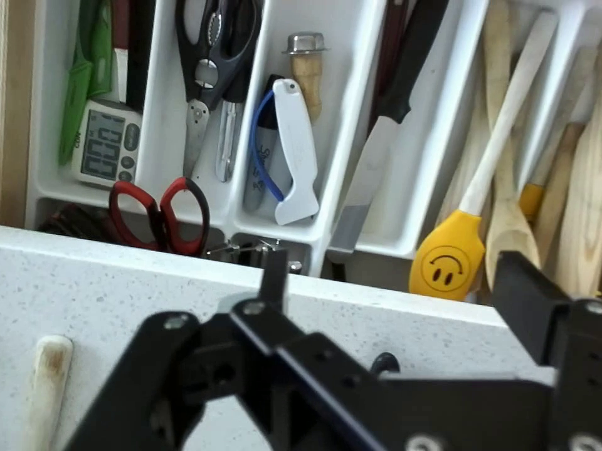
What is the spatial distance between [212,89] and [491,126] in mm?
276

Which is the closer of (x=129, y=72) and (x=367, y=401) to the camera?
(x=367, y=401)

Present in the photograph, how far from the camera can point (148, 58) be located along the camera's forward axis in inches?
17.14

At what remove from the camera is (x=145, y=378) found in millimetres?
94

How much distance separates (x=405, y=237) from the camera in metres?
0.487

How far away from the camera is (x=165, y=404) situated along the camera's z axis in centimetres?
9.0

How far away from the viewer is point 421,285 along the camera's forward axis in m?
0.471

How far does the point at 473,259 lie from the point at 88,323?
14.00 inches

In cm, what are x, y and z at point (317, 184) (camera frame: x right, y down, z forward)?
(1.7, -4.2, 47.4)

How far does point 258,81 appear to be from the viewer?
42.7 cm

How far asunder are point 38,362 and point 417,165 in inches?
15.28

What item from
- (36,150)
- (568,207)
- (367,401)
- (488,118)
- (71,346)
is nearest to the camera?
(367,401)

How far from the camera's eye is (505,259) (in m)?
0.158

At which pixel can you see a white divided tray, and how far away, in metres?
(468, 63), 0.431 metres

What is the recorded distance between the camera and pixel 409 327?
0.377 meters

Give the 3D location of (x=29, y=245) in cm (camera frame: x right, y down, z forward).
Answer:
(-20.0, 1.5, 34.1)

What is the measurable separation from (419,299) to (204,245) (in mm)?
209

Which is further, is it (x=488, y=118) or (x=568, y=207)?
(x=568, y=207)
